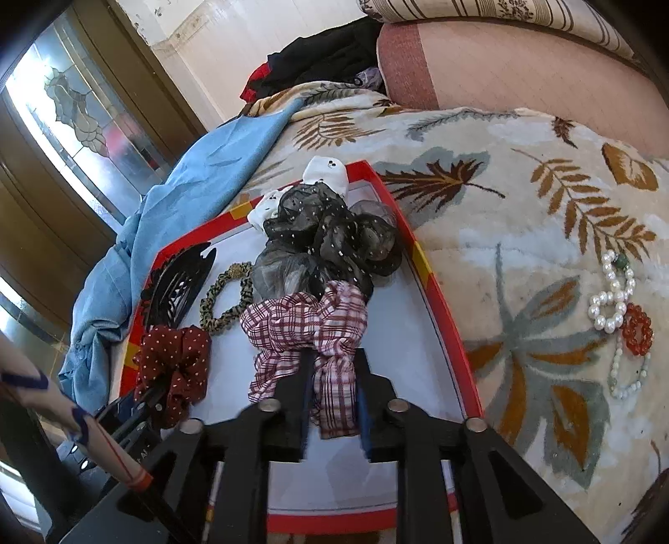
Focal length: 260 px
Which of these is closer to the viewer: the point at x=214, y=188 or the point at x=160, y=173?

The point at x=214, y=188.

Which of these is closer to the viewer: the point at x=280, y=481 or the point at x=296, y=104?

The point at x=280, y=481.

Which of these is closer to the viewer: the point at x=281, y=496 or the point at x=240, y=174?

The point at x=281, y=496.

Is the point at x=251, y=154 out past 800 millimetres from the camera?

Nope.

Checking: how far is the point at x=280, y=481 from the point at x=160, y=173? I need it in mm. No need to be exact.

1105 millimetres.

